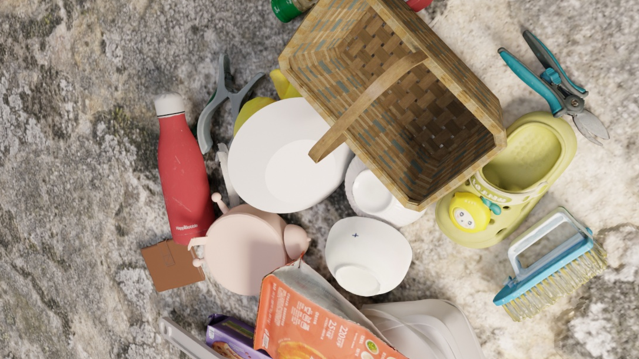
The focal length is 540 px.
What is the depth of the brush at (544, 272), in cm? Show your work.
Edge pixels: (493, 300), (592, 233)
Actual size across the view ≈ 13.6 cm
Size in the image = √((592 - 493)² + (300 - 233)²) = 120 px
Depth = focal length × actual size / size in the image = 540 × 13.6 / 120 = 61.2 cm
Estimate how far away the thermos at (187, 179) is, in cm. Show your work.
Edge pixels: (166, 92), (194, 238)
Actual size across the view ≈ 23.4 cm
Size in the image = √((194 - 166)² + (238 - 92)²) = 149 px
Depth = focal length × actual size / size in the image = 540 × 23.4 / 149 = 84.8 cm
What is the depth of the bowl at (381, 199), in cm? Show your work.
Edge pixels: (348, 166), (418, 219)
Actual size across the view ≈ 11.3 cm
Size in the image = √((418 - 348)² + (219 - 166)²) = 88 px
Depth = focal length × actual size / size in the image = 540 × 11.3 / 88 = 69.3 cm
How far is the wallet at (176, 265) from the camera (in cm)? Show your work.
Edge pixels: (149, 272), (194, 256)
Actual size across the view ≈ 8.4 cm
Size in the image = √((194 - 149)² + (272 - 256)²) = 48 px
Depth = focal length × actual size / size in the image = 540 × 8.4 / 48 = 94.5 cm
